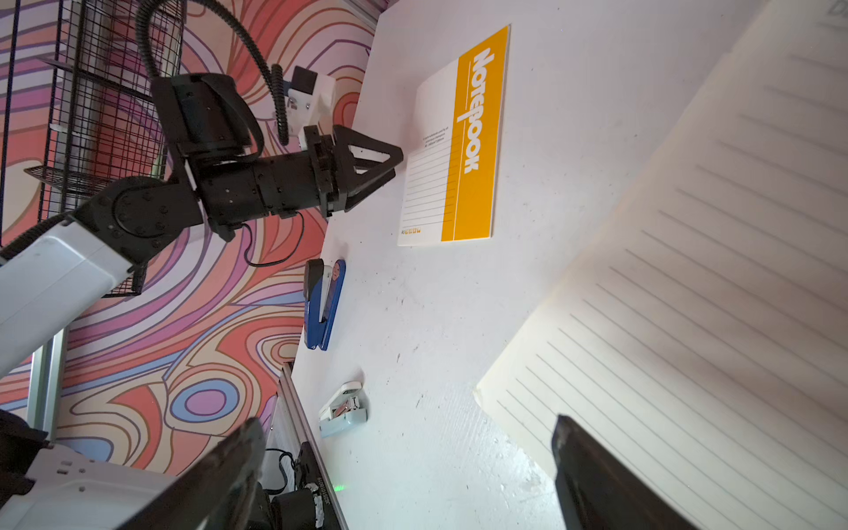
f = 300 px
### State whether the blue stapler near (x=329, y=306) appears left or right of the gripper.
left

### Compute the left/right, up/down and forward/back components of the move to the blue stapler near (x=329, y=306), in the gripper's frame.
14.6 cm to the left / 20.0 cm down / 36.3 cm forward.

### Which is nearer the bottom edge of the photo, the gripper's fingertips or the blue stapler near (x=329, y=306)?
The gripper's fingertips.

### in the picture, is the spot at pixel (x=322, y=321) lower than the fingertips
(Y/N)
N.

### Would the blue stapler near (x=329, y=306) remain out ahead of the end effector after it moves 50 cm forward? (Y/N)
N.

